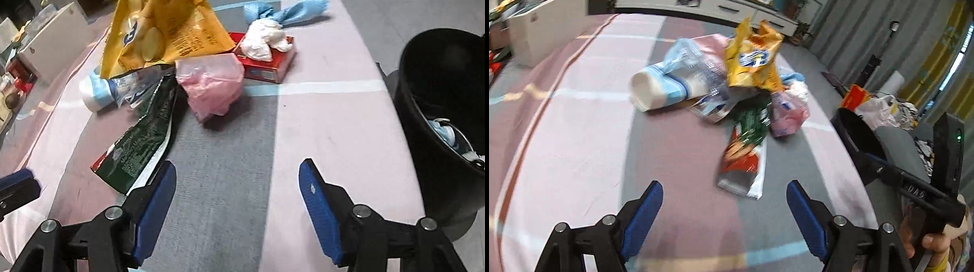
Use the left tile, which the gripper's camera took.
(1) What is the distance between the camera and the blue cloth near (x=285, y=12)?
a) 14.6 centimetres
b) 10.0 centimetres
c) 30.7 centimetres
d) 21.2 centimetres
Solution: c
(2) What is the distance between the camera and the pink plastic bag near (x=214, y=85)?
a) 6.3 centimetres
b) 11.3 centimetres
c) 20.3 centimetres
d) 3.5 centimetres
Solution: c
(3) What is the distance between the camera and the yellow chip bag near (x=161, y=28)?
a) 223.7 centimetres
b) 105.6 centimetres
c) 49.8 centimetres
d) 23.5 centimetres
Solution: d
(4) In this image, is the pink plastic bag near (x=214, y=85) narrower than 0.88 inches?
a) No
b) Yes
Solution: a
